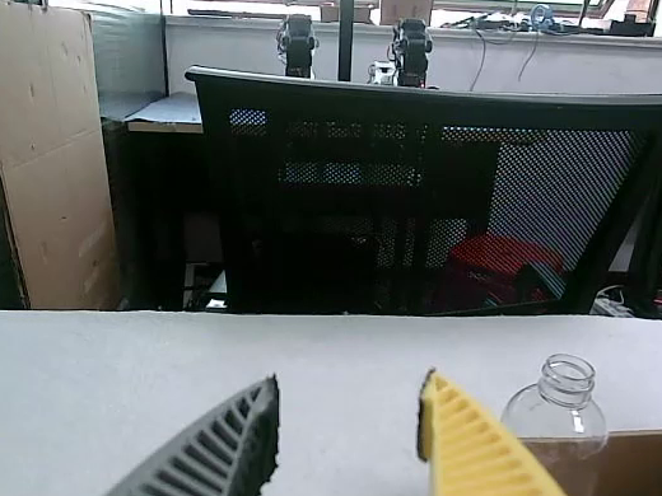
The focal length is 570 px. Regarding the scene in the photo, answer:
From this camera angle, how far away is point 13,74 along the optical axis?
95.7 centimetres

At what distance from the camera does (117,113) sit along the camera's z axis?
1.464 metres

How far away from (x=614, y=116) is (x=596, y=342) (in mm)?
195

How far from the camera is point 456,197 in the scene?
1.905 ft

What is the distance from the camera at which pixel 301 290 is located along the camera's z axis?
67.5cm

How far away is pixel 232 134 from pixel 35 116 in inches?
25.29

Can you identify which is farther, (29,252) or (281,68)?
(281,68)

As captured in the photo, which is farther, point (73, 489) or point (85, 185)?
point (85, 185)

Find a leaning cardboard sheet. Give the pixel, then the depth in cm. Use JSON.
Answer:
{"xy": [37, 155], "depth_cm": 103.0}

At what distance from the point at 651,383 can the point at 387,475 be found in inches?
8.70

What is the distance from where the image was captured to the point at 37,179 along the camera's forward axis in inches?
40.44

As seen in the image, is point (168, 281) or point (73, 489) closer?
point (73, 489)

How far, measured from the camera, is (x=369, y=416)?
0.363 metres

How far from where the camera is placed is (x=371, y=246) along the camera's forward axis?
62.9cm

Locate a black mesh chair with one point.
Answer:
(451,193)

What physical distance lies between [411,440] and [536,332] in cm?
18.3

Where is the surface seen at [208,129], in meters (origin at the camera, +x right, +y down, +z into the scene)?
(-0.120, -0.116, 0.564)

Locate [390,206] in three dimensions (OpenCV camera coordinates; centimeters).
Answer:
(6.1, -4.2, 59.1)

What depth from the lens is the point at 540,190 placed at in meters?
0.577
